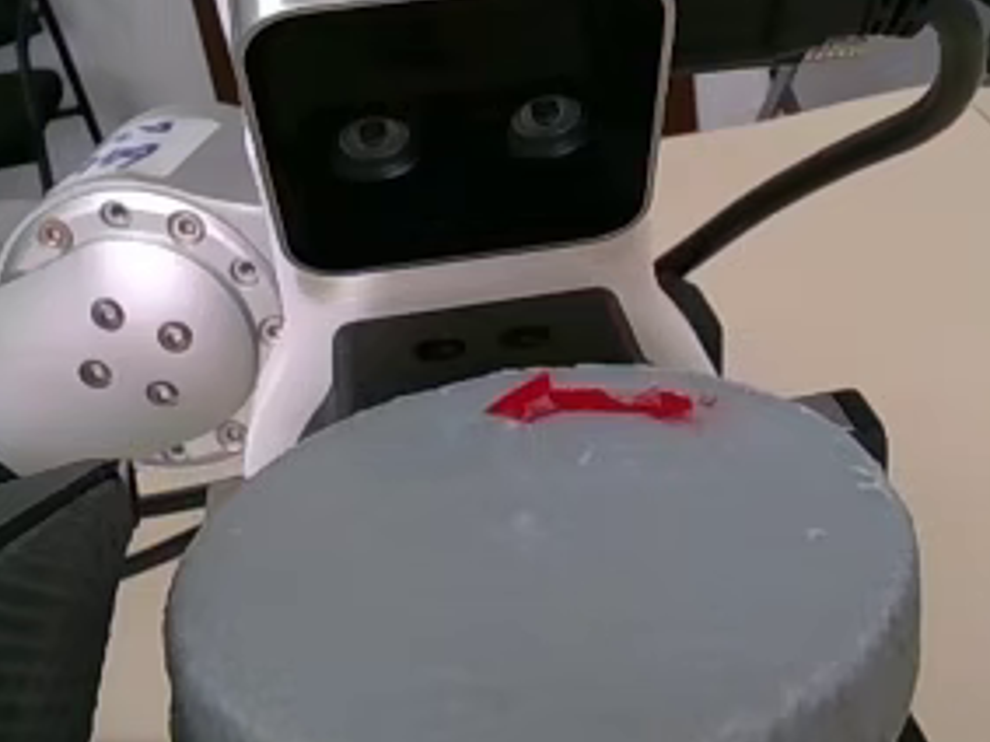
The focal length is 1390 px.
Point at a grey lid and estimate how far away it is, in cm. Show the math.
Pixel: (564, 663)
Edges: (174, 677), (916, 613)
Size in pixels = √((916 − 174)² + (677 − 613)²) = 745 px
Physical size ≈ 4.3 cm
Distance = focal length × physical size ÷ size in pixels = 1390 × 4.3 ÷ 745 = 8.0 cm
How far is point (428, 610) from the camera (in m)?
0.081
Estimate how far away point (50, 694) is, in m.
0.082
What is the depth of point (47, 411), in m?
0.236
